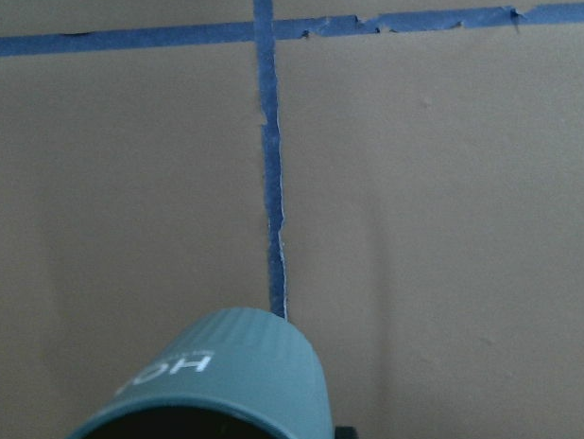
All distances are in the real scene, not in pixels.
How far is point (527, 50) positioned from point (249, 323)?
19.4 cm

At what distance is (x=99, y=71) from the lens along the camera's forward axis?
221 millimetres

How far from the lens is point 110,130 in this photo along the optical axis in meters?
0.22

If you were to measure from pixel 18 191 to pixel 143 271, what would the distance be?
7.6 cm

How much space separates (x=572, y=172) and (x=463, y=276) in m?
0.08

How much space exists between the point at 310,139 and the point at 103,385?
16.7cm

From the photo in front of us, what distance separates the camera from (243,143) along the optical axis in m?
0.22

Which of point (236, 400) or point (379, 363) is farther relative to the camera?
point (379, 363)

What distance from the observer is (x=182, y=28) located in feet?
0.72

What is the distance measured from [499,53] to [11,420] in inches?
12.42

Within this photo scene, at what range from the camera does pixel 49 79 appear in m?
0.22

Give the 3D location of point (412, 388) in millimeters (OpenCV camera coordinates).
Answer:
(63, 88, 228)

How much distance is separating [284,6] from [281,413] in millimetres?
192

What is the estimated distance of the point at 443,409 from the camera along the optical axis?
22.8cm

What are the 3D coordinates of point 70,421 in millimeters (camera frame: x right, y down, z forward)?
(-116, 106, 229)

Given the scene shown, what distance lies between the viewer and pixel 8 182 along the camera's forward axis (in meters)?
0.22

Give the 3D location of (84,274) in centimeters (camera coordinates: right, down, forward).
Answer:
(-10.7, 2.9, 22.6)

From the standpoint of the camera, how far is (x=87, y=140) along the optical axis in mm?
223

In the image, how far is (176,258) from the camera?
225 millimetres

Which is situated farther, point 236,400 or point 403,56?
point 403,56

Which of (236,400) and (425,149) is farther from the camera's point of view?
(425,149)
